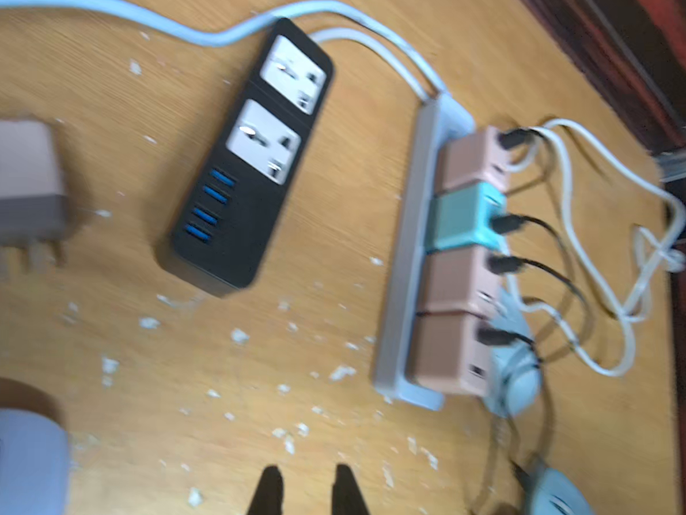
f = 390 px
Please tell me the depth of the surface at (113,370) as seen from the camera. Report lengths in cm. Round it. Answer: About 18 centimeters from the camera.
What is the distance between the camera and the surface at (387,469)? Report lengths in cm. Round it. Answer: It's about 27 centimeters away.
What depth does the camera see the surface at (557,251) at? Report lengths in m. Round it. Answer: I'd say 0.46 meters.
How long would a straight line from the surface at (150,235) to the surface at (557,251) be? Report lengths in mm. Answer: Looks like 425 millimeters.
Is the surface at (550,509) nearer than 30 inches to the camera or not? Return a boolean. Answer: true
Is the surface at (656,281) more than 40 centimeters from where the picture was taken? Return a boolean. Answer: true
